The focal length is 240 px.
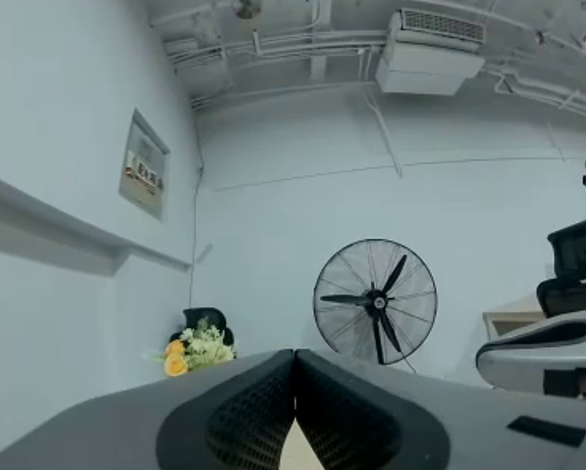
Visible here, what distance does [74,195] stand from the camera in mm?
789

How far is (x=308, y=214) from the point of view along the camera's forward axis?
2156 mm

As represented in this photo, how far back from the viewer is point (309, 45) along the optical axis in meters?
2.048

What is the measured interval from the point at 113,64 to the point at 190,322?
174.8cm

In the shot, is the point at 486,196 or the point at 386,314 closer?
the point at 386,314

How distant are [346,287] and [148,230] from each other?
4.420ft

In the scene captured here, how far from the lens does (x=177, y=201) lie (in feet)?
6.008

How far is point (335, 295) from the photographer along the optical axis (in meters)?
1.604

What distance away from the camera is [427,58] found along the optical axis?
1956 millimetres

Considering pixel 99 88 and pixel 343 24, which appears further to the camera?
pixel 343 24

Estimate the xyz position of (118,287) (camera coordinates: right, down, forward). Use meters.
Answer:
(-0.972, 0.293, 1.156)

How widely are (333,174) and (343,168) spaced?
0.121m

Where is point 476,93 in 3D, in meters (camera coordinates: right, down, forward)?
(2.489, -1.927, 2.509)

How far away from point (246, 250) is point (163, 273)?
73.7 cm

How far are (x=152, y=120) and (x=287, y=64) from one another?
1.685 m

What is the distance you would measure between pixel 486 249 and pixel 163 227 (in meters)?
2.796

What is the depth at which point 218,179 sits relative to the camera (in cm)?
231.6

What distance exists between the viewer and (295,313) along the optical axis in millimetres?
1922

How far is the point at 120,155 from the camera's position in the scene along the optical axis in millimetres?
1143

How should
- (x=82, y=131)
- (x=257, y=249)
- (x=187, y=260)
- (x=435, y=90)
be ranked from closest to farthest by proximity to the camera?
(x=82, y=131) < (x=187, y=260) < (x=257, y=249) < (x=435, y=90)

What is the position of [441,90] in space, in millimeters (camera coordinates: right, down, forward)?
(1810, -1770, 2396)

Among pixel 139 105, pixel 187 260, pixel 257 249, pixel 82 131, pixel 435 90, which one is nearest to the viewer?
pixel 82 131
